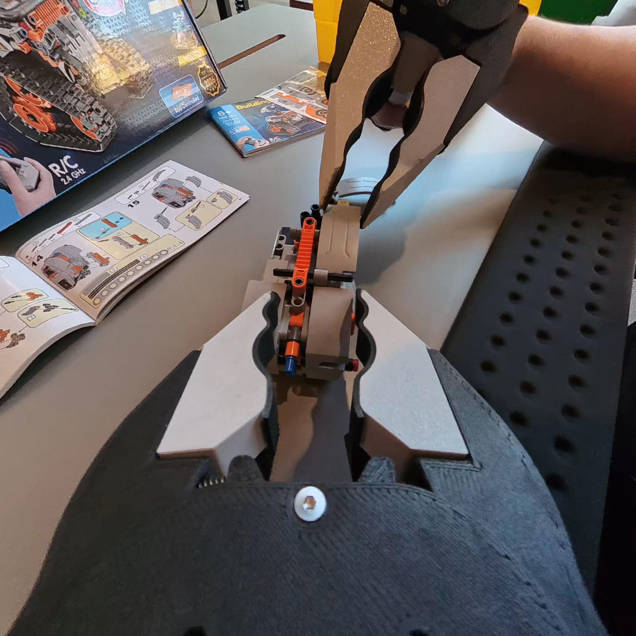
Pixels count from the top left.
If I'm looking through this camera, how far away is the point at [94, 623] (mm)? It's roughly 38 mm from the lens.
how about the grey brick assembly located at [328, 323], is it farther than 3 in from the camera yes
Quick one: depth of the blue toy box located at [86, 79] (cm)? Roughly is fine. 25 cm, roughly.
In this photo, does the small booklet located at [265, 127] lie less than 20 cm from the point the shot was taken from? no
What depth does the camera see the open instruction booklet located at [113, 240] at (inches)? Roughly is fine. It's 10 in away.
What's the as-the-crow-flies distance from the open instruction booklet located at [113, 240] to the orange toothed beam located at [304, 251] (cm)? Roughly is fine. approx 20 cm
